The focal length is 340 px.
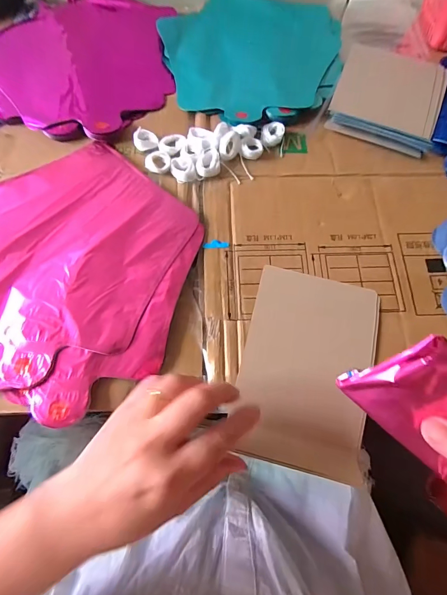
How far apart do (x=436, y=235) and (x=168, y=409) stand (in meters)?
0.33

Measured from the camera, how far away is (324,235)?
0.35 metres

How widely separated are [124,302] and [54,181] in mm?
166

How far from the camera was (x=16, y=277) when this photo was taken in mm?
321

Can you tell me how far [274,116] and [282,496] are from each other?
474mm

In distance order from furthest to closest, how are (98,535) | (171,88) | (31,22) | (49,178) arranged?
(31,22)
(171,88)
(49,178)
(98,535)

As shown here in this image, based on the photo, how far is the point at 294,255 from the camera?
0.34 metres

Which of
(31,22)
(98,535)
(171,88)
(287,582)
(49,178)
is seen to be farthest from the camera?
(31,22)

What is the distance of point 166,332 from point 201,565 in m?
0.21

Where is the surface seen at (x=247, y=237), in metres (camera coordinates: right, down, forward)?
(0.025, -0.062, 0.349)

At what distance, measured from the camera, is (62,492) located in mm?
204

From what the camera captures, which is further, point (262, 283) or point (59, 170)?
point (59, 170)

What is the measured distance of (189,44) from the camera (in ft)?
1.50

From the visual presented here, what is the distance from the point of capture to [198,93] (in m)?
0.42

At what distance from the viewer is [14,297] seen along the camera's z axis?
0.31m

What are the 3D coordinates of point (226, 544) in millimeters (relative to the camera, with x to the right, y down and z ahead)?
(3, 237, 322)

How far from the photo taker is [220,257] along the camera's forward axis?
342mm

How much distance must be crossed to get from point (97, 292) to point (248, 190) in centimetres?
19.2

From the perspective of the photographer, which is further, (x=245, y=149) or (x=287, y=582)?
(x=245, y=149)

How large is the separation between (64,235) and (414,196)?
1.229 ft

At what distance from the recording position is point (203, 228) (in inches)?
13.77

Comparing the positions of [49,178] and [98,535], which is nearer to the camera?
[98,535]

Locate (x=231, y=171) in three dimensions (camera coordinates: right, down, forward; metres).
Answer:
(0.009, -0.141, 0.378)
